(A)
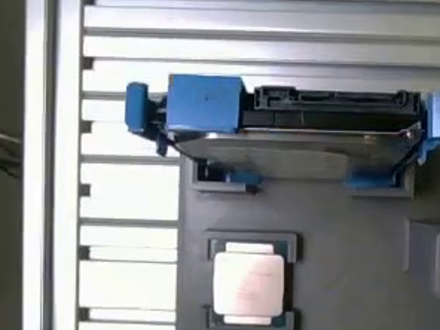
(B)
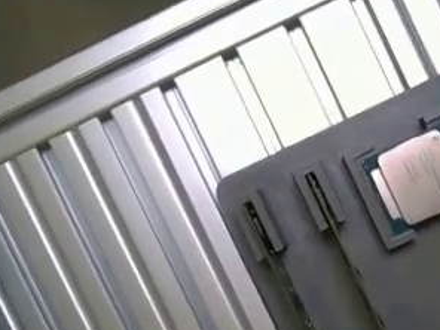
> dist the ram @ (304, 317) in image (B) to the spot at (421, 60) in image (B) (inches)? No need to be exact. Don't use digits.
six inches
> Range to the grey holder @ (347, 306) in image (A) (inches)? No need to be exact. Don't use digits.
fourteen inches
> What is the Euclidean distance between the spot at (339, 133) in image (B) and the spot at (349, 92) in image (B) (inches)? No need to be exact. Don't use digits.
one inch
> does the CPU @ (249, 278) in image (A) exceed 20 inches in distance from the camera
nope
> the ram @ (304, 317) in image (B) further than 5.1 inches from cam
yep
